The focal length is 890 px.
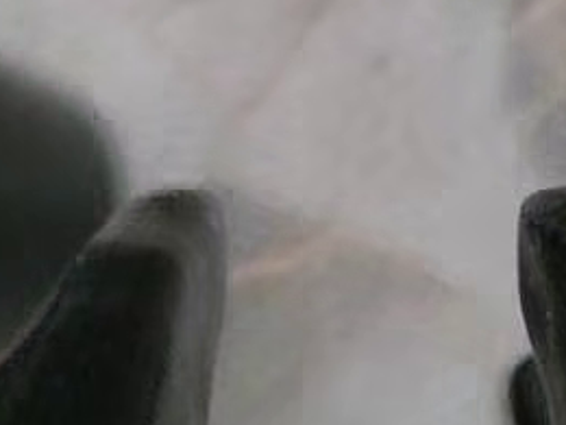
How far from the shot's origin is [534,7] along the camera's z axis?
1.978 ft

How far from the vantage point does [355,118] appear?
0.638 meters

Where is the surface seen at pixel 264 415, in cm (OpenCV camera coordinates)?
(-1.4, 14.8, 66.3)

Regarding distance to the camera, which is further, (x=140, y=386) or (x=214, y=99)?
(x=214, y=99)

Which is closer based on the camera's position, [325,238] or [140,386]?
[140,386]

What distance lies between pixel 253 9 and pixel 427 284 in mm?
240

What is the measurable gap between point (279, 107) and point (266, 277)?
0.411ft

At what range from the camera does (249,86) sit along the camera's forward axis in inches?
25.96

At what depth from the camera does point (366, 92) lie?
2.085 ft

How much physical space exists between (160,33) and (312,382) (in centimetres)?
28.7

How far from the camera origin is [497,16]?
61.0 cm

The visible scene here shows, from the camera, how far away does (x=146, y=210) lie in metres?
0.084

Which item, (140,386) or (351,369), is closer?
(140,386)

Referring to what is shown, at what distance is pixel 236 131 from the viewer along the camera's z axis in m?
0.662

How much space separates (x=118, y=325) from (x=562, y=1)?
23.19 inches

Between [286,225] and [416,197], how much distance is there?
98mm

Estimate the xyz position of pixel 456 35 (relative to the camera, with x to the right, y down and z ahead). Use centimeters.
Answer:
(12.2, -12.4, 61.8)

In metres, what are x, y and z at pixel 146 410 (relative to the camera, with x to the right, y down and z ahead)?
(-0.009, 0.014, 0.063)

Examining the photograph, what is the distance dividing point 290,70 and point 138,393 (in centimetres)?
60.0

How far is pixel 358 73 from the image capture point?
637 millimetres

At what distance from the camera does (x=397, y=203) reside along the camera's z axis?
0.631 m
